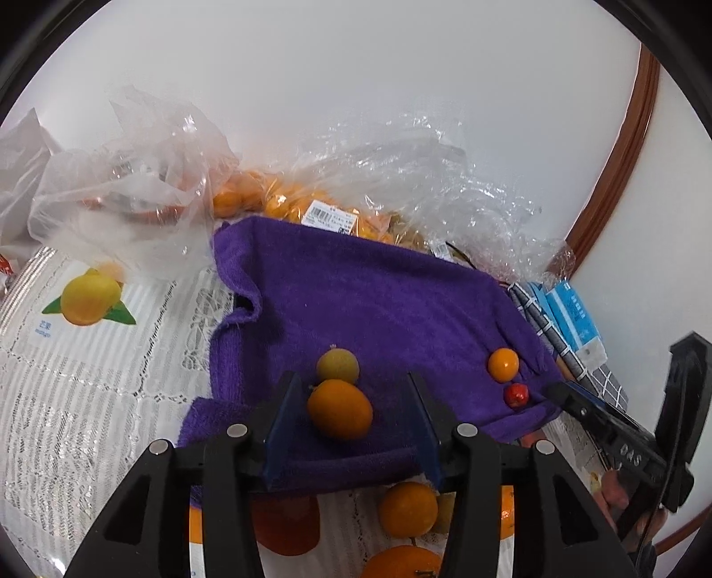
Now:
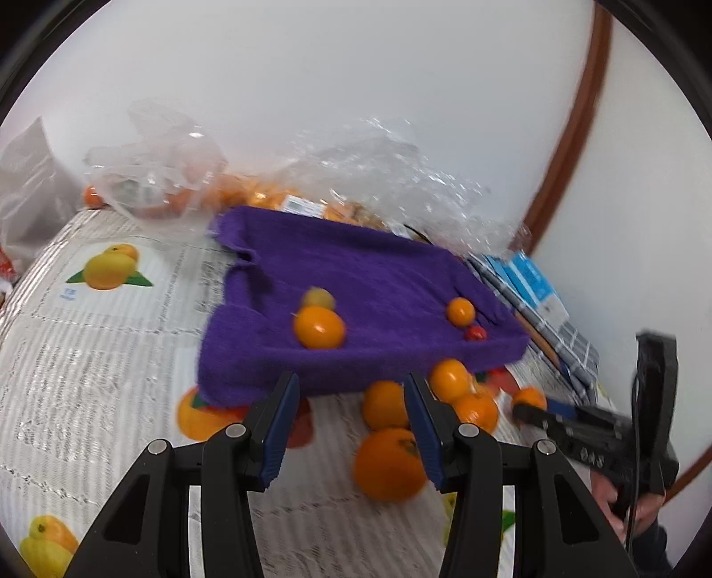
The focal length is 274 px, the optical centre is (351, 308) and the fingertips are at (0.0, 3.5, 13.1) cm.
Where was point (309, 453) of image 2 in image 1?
[312, 562]
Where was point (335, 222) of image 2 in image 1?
[367, 239]
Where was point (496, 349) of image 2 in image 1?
[538, 417]
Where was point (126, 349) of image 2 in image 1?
[101, 413]
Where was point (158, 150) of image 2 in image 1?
[145, 147]
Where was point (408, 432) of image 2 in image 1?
[429, 558]
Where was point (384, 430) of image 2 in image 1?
[402, 544]
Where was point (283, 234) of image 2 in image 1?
[302, 253]
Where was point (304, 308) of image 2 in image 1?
[318, 382]
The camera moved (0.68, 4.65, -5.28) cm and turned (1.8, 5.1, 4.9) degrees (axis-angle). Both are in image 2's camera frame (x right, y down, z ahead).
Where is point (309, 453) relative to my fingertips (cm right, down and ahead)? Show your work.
Match in image 1: (312, 562)
Lens distortion: too large to triangulate
Depth by eye ≈ 13.8 cm
Right of the camera ≈ -2.4 cm
Down from the camera ≈ 8.2 cm
From the fingertips = (right, down, depth) − fingertips = (-2.4, 8.2, 13.8) − (0.0, 3.5, 13.1) = (-2.4, 4.7, 0.7) cm
Would the fingertips close on that exact spot? no
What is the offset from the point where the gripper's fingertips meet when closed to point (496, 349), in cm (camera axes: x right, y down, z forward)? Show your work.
Match in image 1: (538, 417)
Lens distortion: too large to triangulate
Depth by eye ≈ 25.0 cm
Right of the camera ≈ 14.9 cm
Down from the camera ≈ 4.2 cm
From the fingertips = (right, down, depth) − fingertips = (14.9, 4.2, 25.0) − (0.0, 3.5, 13.1) = (14.9, 0.7, 11.9) cm
Would the fingertips close on that exact spot? no
